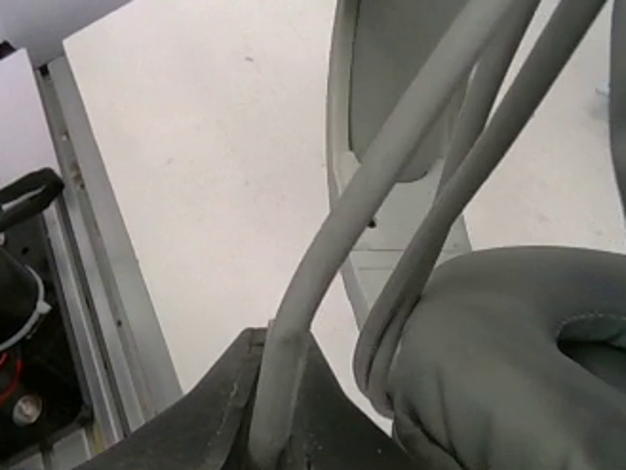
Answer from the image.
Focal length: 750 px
### Relative to the camera, is the spot at (x=362, y=469) farther off than the spot at (x=88, y=128)? (yes/no)
No

### What's the range from the camera to the spot at (x=105, y=170) (cm)?
56.2 cm

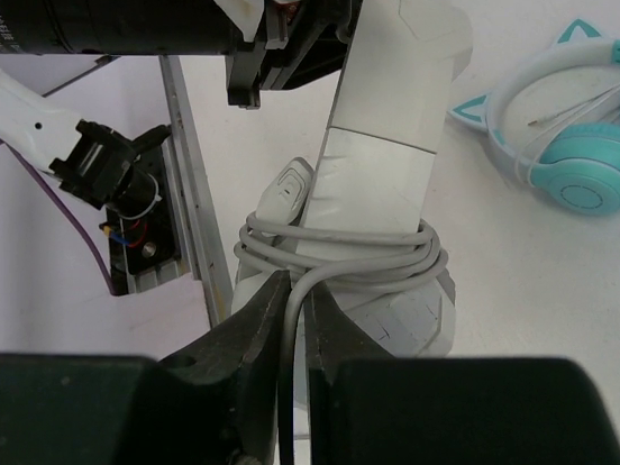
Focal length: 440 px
### Relative to the camera, is the spot at (x=424, y=74) farther off than the spot at (x=63, y=178)? (yes/no)
No

### What's the range from the camera to the spot at (x=224, y=188) (cm)?
55.5 cm

